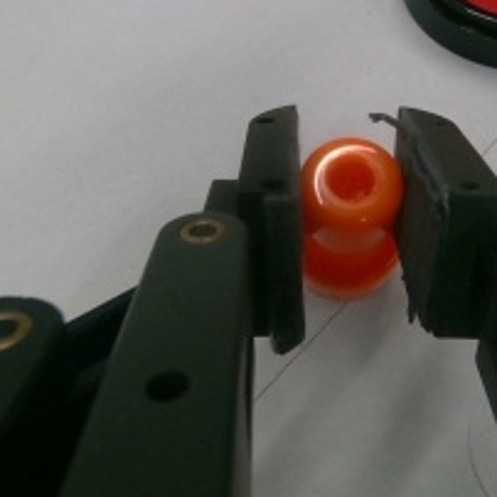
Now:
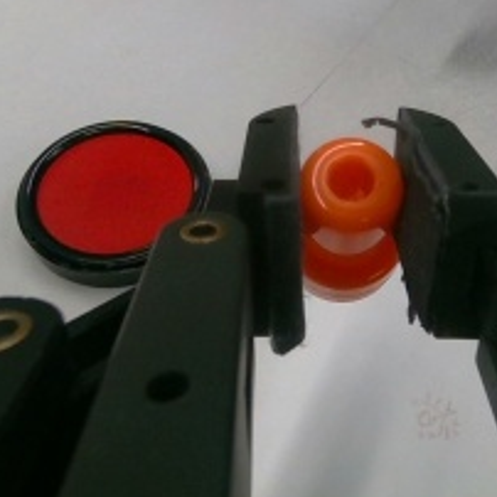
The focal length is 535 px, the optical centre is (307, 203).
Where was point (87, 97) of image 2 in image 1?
out of view
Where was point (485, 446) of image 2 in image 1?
out of view
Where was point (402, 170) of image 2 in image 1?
on the gripper
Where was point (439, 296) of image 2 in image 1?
on the gripper
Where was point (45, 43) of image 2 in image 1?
out of view
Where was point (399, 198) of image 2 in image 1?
on the gripper
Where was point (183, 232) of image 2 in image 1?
on the gripper
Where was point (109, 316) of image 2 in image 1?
on the gripper
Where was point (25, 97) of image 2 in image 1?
out of view
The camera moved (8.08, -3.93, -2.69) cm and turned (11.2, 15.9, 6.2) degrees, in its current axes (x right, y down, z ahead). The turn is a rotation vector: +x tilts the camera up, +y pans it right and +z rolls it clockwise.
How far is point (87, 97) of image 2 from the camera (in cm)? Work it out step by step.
Same point in image 1: out of view, so can't triangulate
Depth ≈ 23.6 cm
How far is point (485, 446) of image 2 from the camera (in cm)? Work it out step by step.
Same point in image 1: out of view, so can't triangulate
Depth ≈ 17.0 cm
